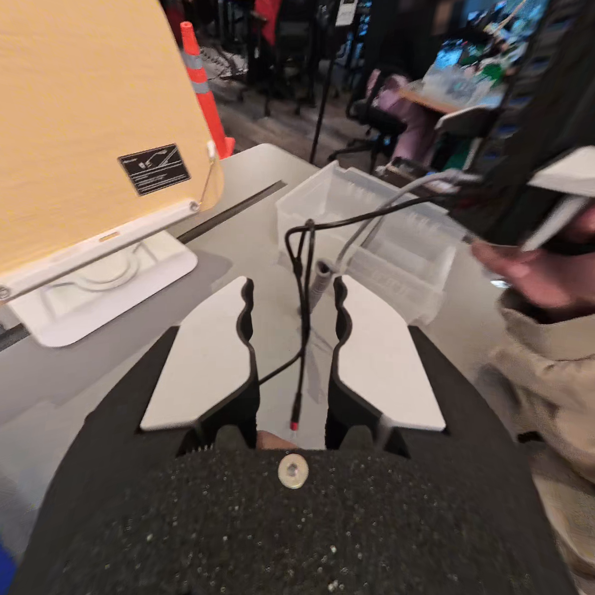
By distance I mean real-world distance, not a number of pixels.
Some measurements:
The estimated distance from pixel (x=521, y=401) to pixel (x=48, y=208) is 0.596 m.
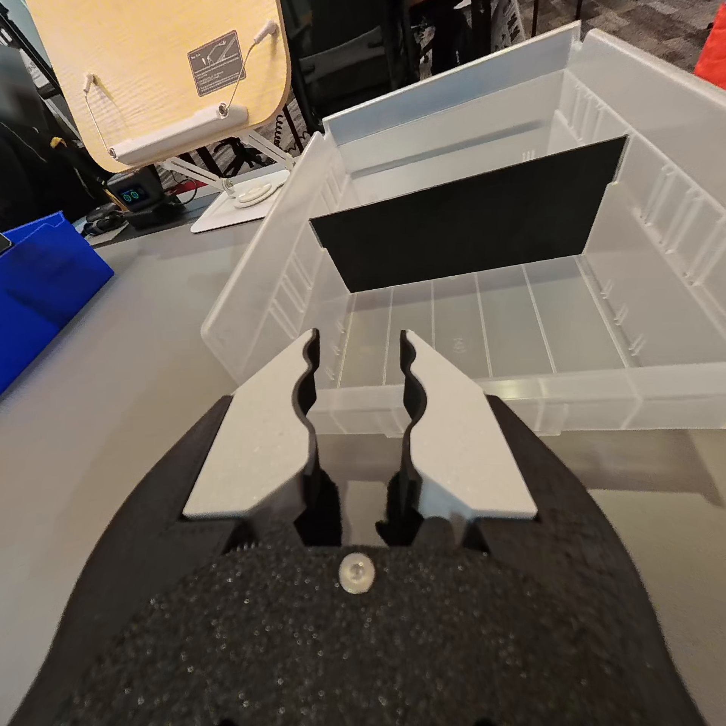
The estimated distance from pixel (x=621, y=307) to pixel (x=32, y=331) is 0.642 m.
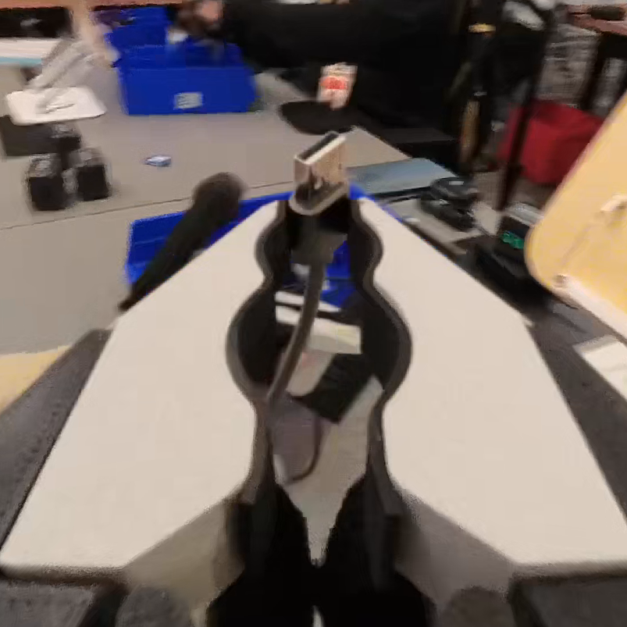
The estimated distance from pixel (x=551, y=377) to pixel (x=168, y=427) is 0.051 m.
